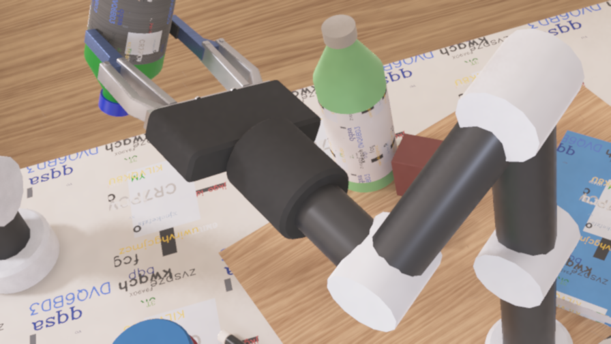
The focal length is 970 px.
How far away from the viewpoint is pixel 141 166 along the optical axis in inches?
40.99

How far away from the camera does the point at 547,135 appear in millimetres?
557

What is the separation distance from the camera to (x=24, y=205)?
3.395ft

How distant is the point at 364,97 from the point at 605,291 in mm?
266

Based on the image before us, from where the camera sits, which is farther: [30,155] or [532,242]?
[30,155]

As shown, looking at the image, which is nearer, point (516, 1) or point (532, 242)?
point (532, 242)

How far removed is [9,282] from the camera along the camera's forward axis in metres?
0.94

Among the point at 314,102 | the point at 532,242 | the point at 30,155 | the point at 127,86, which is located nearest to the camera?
the point at 532,242

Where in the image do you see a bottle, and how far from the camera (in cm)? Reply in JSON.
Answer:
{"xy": [130, 38], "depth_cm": 76.7}

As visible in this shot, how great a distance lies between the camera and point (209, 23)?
2.21m

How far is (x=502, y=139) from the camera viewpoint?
560mm

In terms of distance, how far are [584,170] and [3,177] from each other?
0.54 meters

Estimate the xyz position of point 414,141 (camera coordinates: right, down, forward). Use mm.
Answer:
(104, -29, 922)

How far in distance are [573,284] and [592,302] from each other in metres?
0.02

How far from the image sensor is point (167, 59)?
215.0cm

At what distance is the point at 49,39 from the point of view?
89.63 inches

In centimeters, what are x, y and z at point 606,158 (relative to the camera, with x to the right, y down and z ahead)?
(28.4, -1.3, 91.3)

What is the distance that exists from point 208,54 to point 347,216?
0.715ft
